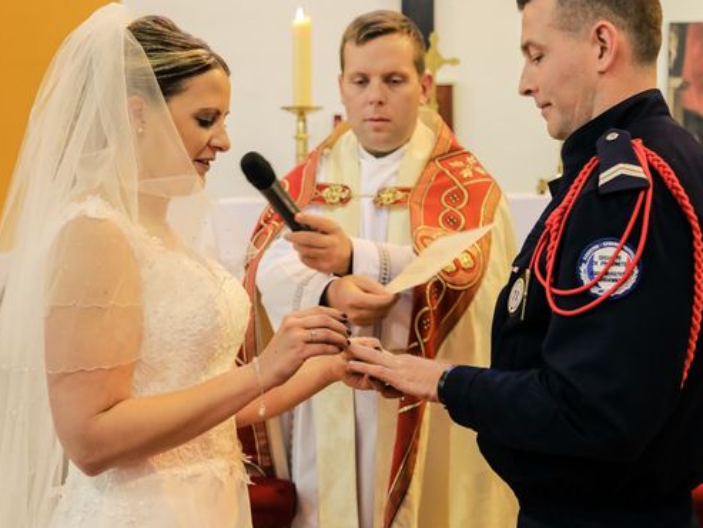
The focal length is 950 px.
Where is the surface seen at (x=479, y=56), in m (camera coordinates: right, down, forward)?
(0.99, -1.60, 7.35)

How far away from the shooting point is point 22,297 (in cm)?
167

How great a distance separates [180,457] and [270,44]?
19.7ft

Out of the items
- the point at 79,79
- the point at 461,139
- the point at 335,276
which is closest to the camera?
the point at 79,79

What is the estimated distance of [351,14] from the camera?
7.30m

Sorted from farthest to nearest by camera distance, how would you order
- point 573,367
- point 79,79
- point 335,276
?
point 335,276 → point 79,79 → point 573,367

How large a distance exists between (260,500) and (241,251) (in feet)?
2.20

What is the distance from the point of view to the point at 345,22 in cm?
730

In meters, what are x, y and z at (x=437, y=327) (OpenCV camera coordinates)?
(0.23, 0.17, 2.55)

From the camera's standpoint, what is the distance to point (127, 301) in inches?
61.2

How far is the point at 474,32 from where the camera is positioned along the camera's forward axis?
7.35 meters

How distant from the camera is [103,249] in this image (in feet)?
5.07

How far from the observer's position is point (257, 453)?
2707 millimetres

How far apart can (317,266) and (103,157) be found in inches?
29.1

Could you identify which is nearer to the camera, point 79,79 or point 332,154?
point 79,79

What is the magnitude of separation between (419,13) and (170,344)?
5982 millimetres

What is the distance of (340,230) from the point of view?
2.21 meters

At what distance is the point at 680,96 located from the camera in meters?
7.82

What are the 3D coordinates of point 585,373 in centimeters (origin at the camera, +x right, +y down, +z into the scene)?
(33, 15, 134)

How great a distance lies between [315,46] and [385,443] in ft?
17.1

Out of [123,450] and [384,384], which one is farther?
[384,384]

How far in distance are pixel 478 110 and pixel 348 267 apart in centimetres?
525

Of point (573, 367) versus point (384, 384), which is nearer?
point (573, 367)
